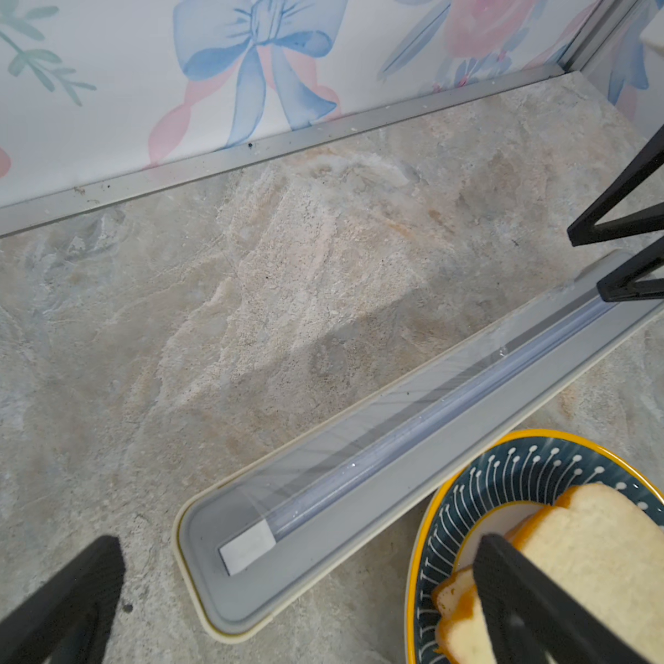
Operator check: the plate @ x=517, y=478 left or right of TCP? right
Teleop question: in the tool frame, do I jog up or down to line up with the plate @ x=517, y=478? down
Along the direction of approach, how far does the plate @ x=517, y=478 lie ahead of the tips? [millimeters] 111 millimeters
